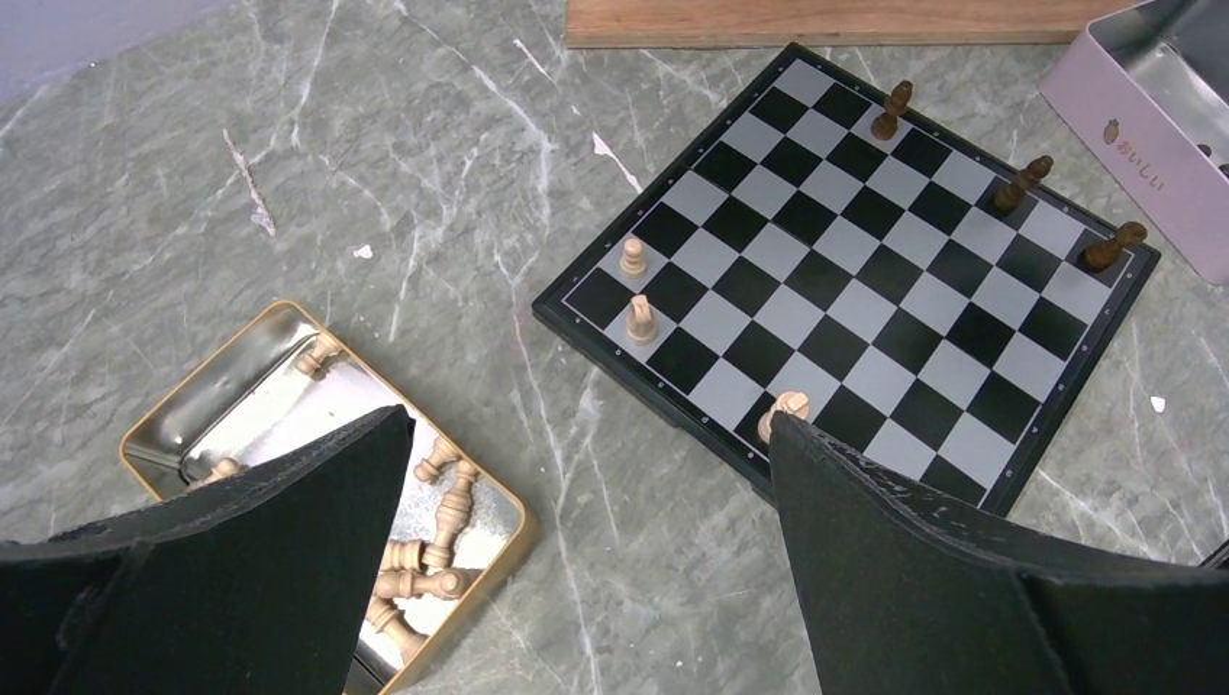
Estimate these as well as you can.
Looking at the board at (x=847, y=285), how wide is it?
28.1 cm
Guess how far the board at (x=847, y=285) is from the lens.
38.3 cm
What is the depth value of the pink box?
46.4 cm
